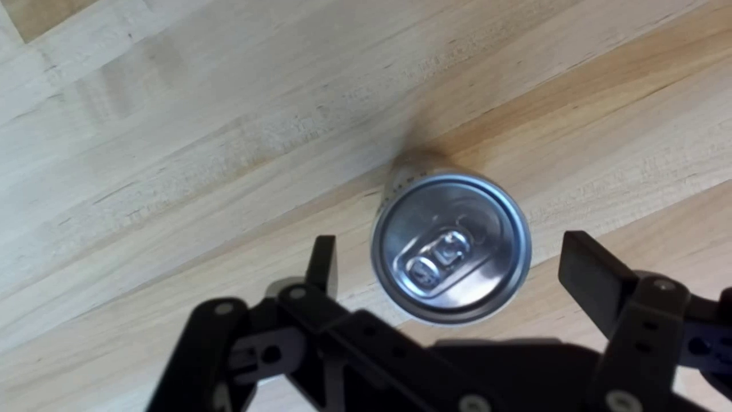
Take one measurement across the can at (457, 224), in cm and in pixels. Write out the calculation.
True span ≈ 6.0 cm
Edges: (414, 316), (481, 175)
Span in the image = √((481 − 414)² + (316 − 175)²) = 156 px
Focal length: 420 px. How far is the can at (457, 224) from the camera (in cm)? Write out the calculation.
Depth = focal length × true span / span in the image = 420 × 6.0 / 156 = 16.2 cm
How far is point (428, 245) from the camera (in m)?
0.157
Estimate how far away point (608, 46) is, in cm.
24.9
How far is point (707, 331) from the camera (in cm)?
11.1
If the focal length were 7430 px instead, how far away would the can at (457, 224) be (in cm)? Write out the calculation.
Depth = focal length × true span / span in the image = 7430 × 6.0 / 156 = 285.8 cm
